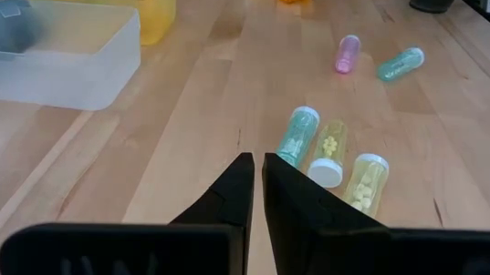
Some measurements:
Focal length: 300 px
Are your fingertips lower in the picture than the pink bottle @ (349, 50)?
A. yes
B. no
A
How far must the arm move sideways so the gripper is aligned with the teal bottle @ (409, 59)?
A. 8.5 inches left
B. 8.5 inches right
B
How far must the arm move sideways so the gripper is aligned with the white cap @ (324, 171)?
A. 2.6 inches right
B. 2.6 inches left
A
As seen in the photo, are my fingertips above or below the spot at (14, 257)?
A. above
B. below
A
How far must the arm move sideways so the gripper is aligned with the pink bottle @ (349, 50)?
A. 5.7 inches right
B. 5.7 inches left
A
